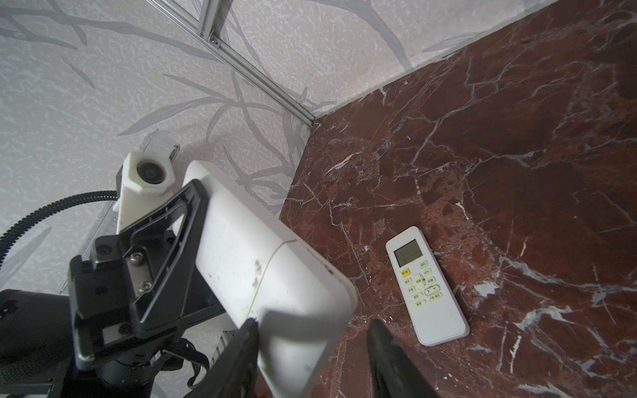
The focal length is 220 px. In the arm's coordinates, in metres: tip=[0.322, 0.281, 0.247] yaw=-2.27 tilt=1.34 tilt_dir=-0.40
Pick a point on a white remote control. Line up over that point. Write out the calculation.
White remote control: at (439, 321)
Going straight down, the gripper lands at: (307, 329)
Error right in the picture ~ -0.034 m (measured parallel to the ground, though from here the point appears right of the landing spot)
Error up in the picture ~ 0.046 m
Picture right, in the arm's axes = (cos(yaw), sin(yaw)) = (cos(-2.27), sin(-2.27)) = (-0.644, -0.765)
Picture up, in the arm's axes = (-sin(yaw), cos(yaw)) = (0.765, -0.644)
Move = error right * picture right + error up * picture up = -0.034 * (-0.644, -0.765) + 0.046 * (0.765, -0.644) = (0.057, -0.004) m
Target = tip + move = (0.322, 0.281) + (0.057, -0.004) = (0.379, 0.277) m
Distance to move = sqrt(0.057**2 + (-0.004)**2) = 0.057 m
Lined up before the move (within 0.02 m)? 0.057 >= 0.02, so no
